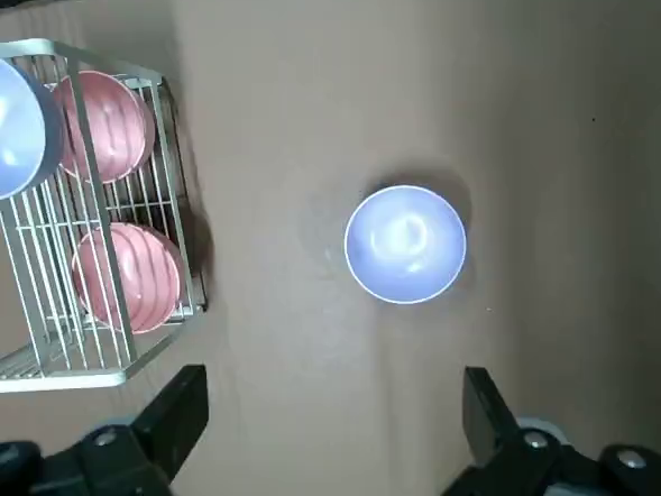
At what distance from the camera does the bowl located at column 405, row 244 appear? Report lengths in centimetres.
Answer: 53.6 cm
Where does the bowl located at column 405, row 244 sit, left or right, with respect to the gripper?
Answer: right
